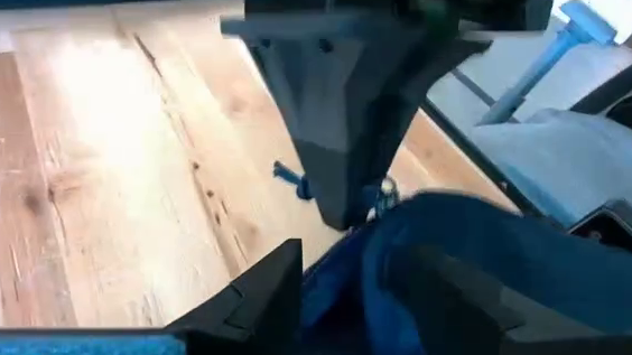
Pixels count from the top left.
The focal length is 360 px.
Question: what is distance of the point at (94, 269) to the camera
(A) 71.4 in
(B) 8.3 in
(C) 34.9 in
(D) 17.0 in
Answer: B

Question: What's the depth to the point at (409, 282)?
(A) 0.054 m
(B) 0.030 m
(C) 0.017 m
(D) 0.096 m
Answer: D

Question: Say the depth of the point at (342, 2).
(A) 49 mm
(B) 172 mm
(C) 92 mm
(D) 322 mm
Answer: C

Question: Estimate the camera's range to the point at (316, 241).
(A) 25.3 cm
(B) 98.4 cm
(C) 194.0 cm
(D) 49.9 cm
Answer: A

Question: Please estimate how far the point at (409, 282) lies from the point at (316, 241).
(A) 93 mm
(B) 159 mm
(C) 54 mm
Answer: B

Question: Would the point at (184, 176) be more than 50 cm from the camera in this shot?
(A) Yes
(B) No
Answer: B

